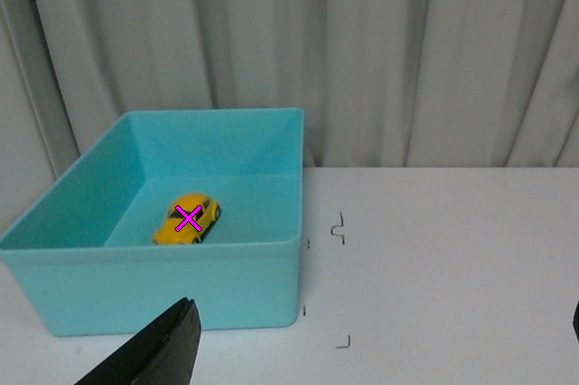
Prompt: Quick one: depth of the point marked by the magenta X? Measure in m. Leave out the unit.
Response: 0.501

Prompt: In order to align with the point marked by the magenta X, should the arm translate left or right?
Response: left

